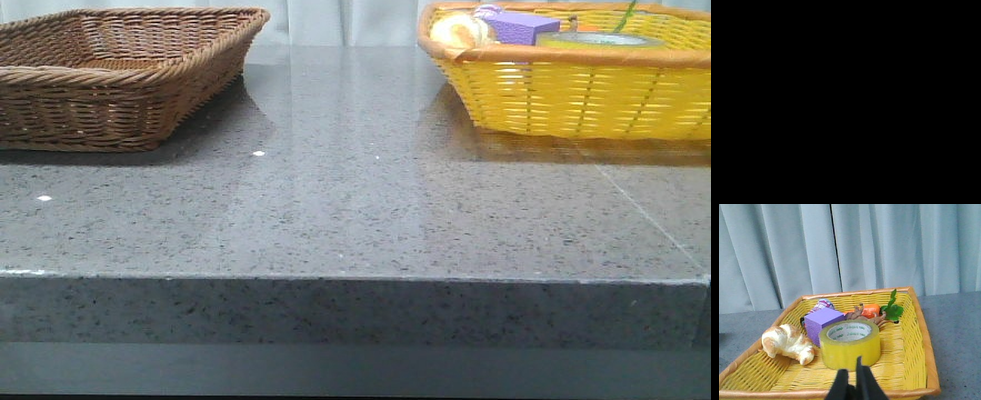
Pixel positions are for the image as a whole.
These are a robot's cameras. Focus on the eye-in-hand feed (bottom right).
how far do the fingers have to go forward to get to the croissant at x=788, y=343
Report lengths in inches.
13.3 inches
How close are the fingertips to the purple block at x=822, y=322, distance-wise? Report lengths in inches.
16.0 inches
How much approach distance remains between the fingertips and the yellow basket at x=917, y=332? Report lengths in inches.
12.1 inches
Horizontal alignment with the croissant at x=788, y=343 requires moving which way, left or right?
left
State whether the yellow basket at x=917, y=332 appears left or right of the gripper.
right
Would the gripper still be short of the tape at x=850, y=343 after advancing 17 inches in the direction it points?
nope
